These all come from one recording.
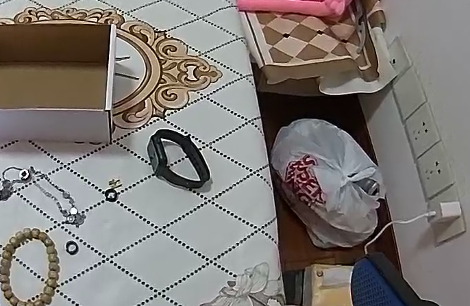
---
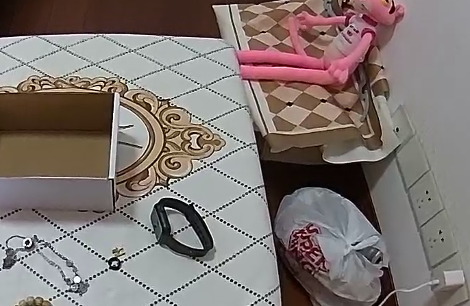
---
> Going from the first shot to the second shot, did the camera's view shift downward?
No
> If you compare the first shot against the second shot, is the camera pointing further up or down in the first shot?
Down
